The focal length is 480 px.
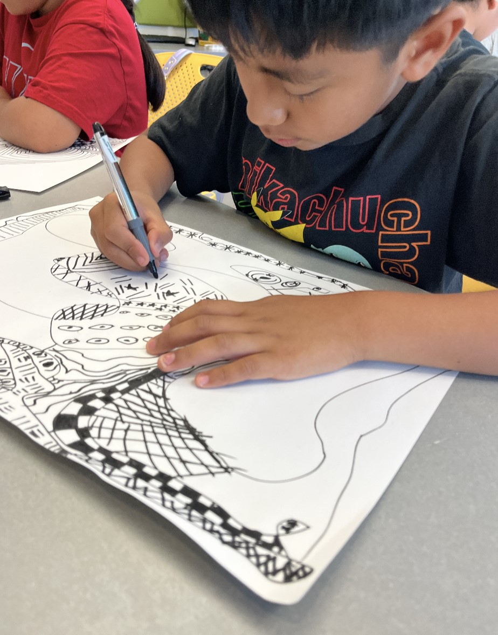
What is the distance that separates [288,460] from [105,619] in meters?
0.12

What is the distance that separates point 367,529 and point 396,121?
17.6 inches

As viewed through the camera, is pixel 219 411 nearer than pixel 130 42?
Yes

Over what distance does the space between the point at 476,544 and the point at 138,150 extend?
0.67 metres

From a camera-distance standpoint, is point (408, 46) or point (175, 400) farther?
point (408, 46)

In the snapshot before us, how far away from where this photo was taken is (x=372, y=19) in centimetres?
35

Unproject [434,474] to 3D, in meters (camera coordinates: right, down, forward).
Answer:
(0.12, 0.10, 0.30)

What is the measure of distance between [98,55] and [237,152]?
0.40m

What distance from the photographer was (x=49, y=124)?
83 cm

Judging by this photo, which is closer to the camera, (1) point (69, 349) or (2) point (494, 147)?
(1) point (69, 349)

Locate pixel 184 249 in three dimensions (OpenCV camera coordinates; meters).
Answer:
(-0.08, -0.08, 0.56)

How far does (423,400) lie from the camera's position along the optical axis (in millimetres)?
354

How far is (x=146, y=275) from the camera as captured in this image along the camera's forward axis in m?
0.52

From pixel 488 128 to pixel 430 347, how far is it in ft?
0.80

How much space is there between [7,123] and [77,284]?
0.55m

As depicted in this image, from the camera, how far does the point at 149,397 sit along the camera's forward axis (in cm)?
34

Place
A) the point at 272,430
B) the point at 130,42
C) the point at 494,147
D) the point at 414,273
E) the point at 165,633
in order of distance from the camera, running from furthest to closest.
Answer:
the point at 130,42, the point at 414,273, the point at 494,147, the point at 272,430, the point at 165,633

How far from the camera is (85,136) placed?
91 cm

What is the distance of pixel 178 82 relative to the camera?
1.24 meters

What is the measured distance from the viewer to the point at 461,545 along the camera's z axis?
26cm

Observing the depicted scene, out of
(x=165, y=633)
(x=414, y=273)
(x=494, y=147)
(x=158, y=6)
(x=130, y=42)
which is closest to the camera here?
(x=165, y=633)

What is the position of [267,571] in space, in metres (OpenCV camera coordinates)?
(0.01, 0.12, 0.23)

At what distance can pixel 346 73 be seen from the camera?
39cm
